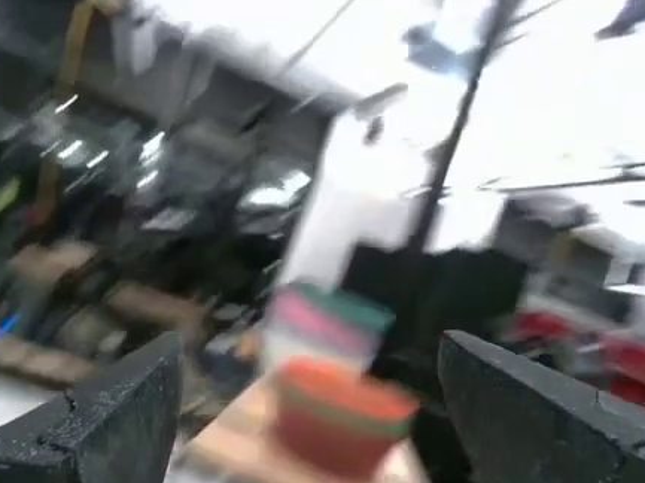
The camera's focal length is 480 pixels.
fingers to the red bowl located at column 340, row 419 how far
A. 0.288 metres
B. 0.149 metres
A.
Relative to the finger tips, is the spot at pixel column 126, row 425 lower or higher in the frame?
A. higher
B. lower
B.
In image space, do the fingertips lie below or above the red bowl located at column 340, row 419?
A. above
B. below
A.
